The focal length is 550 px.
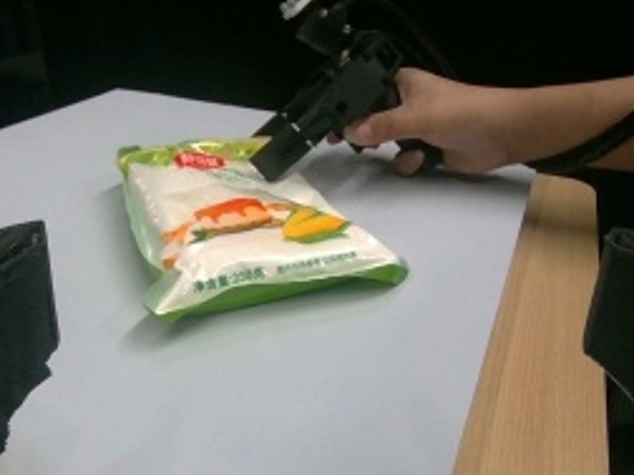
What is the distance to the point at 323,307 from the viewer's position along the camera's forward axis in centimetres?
29.5

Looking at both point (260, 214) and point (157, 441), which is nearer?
point (157, 441)

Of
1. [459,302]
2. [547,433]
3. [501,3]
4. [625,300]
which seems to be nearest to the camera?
[625,300]

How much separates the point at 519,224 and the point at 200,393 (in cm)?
25.6

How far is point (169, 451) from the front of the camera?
20.8 cm

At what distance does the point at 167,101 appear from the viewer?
2.114ft

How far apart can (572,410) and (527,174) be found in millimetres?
254

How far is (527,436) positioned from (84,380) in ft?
0.644

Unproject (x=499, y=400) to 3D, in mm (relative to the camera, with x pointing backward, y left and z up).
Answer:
(-264, -84, -76)

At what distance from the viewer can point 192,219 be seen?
0.305 meters

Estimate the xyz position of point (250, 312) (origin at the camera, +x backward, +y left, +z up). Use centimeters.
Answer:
(-28.8, 3.6, -4.0)

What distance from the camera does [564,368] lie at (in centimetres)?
28.6

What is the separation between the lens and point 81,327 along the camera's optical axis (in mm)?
270

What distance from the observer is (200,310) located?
0.269 metres

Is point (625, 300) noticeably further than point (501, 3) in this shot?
No

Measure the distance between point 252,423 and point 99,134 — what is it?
0.409 metres

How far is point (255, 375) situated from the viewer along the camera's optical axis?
24.7 cm

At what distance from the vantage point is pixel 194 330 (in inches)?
10.71

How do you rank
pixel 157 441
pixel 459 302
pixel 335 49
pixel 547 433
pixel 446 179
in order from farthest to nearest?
pixel 446 179
pixel 335 49
pixel 459 302
pixel 547 433
pixel 157 441

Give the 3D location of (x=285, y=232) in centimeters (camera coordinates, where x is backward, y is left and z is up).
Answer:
(-30.6, 1.8, 0.3)

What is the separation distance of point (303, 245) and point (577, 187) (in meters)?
0.302

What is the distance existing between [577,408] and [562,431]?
18 mm

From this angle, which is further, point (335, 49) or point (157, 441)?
point (335, 49)
